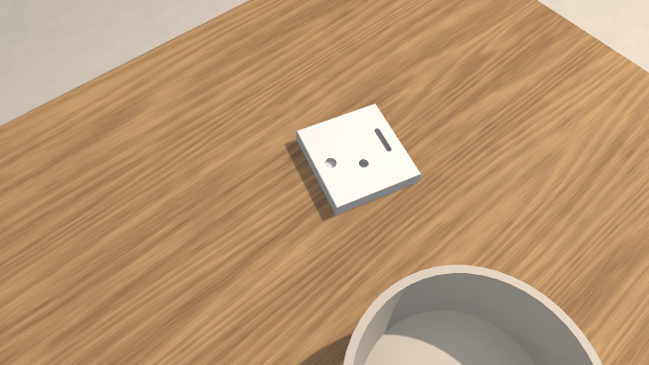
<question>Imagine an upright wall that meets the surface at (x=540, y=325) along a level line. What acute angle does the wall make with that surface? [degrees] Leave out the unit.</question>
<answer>8</answer>
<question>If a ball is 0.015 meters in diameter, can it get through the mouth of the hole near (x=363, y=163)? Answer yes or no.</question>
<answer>no</answer>
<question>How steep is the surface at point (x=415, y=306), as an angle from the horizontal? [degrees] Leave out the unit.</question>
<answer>79</answer>
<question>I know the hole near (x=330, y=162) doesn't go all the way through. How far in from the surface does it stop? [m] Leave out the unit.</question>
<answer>0.004</answer>
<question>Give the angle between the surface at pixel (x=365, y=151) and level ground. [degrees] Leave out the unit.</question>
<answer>0</answer>
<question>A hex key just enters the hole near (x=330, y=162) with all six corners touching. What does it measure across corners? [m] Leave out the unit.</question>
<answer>0.009</answer>
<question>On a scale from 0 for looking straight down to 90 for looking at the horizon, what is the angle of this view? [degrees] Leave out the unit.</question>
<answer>30</answer>
